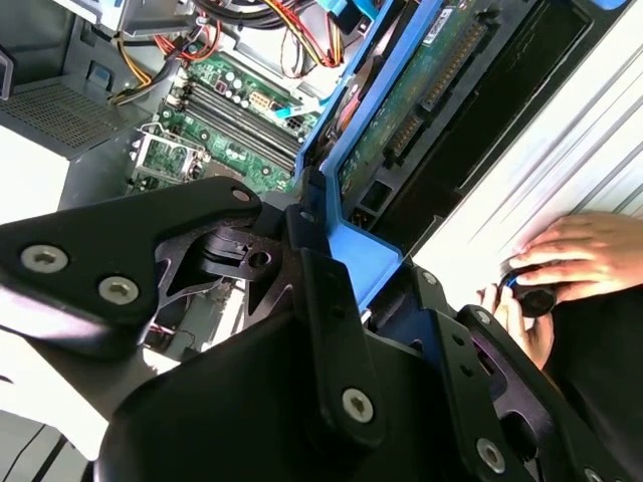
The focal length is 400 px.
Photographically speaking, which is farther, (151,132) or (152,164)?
(152,164)

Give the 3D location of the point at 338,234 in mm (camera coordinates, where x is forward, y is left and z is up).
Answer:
(129, -6, 1)

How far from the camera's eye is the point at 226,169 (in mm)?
440

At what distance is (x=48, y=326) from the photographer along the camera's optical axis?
6.2cm

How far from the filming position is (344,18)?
0.20 meters

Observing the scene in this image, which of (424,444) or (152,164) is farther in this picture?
(152,164)

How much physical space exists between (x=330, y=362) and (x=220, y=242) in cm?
5.2

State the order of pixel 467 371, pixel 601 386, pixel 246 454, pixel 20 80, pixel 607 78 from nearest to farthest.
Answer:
1. pixel 246 454
2. pixel 467 371
3. pixel 20 80
4. pixel 607 78
5. pixel 601 386

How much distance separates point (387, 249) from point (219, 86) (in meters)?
0.33

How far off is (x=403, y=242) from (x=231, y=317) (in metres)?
0.38

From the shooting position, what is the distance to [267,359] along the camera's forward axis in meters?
0.07

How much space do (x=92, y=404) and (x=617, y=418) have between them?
2.277 feet

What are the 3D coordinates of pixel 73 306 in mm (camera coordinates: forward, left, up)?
(61, 38, -11)

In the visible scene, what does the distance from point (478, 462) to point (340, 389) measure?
1.05 inches

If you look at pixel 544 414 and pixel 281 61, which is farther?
pixel 281 61

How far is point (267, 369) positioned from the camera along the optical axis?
7.2 cm

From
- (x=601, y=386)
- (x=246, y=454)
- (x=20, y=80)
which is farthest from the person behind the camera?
(x=601, y=386)

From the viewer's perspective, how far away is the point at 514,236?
1.590 feet

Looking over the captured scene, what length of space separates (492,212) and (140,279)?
0.47 m

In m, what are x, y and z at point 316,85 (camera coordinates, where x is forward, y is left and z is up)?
(0.401, 0.003, 0.155)

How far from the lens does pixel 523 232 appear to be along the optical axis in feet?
1.58

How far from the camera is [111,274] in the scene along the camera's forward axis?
0.07 metres

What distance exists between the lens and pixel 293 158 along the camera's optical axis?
42.8cm
